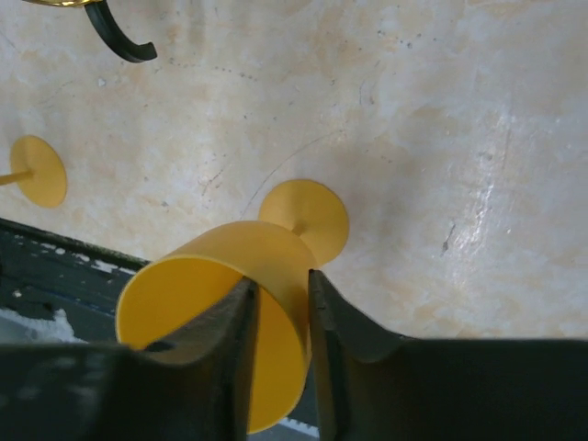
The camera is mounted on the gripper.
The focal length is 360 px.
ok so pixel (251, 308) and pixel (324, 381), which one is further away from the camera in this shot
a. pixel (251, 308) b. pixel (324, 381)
a
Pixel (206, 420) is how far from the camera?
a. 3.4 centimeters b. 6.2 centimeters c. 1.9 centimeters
b
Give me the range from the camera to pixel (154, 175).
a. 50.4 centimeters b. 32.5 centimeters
b
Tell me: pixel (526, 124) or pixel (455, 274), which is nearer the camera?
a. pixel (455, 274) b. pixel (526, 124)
b
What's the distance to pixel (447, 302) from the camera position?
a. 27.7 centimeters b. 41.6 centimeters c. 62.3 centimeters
a
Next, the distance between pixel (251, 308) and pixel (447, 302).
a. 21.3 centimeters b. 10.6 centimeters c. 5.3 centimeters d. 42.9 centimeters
a
